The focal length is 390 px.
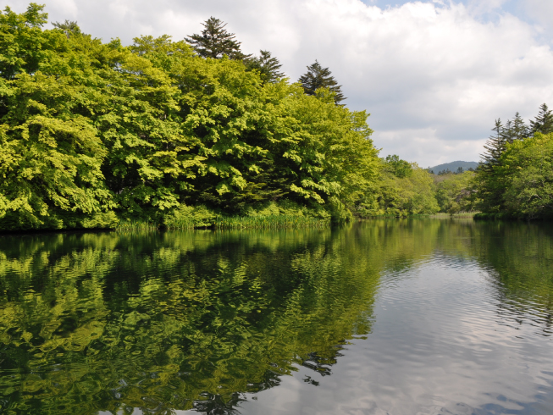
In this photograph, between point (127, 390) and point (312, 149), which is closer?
point (127, 390)

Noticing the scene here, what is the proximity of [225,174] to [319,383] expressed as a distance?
33565mm

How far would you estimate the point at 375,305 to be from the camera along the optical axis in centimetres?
963

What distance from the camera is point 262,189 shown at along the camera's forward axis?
4203 centimetres

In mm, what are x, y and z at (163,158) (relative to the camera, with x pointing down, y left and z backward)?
(-4396, 10127, -36136)

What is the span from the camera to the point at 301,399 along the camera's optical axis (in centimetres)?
514

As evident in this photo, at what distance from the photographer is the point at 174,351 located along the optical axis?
6.71 metres

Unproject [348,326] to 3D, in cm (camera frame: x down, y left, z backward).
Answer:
(245, -149, -805)

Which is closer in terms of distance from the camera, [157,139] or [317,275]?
[317,275]

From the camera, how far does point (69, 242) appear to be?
24.2 meters

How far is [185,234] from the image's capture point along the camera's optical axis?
31292 millimetres

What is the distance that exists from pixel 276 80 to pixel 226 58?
16.8 m

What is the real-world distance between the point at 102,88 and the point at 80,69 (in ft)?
7.15

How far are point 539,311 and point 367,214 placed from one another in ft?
205

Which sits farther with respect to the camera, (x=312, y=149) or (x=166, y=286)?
(x=312, y=149)

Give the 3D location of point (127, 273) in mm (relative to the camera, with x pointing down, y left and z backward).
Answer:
(2300, 5137, -13902)

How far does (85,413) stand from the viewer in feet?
16.0

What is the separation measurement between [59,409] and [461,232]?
35984mm

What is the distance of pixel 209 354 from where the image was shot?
657cm

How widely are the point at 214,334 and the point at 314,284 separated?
4.95 metres

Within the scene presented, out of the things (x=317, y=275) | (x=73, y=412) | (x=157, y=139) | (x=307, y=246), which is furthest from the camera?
(x=157, y=139)

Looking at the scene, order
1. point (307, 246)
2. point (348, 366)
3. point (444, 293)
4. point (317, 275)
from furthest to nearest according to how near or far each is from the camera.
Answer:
point (307, 246), point (317, 275), point (444, 293), point (348, 366)

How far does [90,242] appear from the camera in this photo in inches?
957
